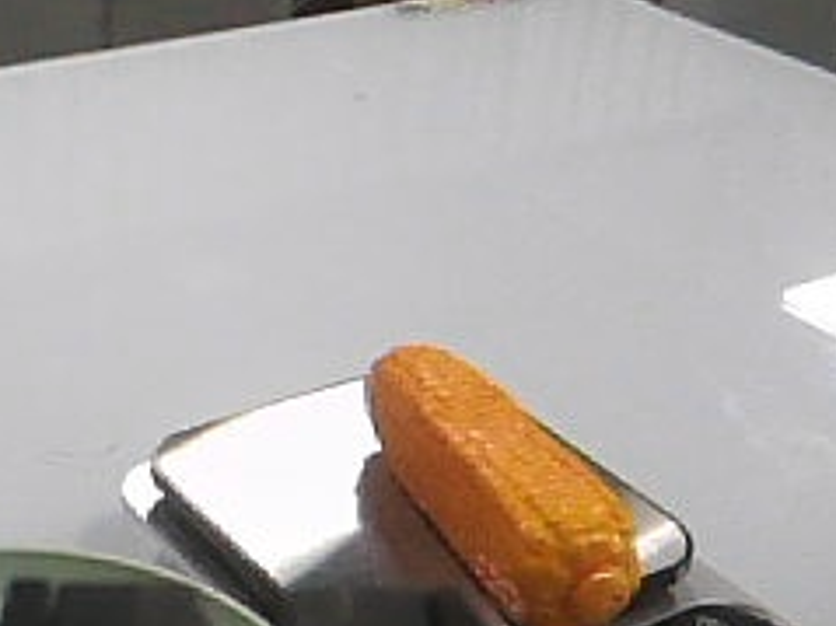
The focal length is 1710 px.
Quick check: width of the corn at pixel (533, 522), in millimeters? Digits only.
44
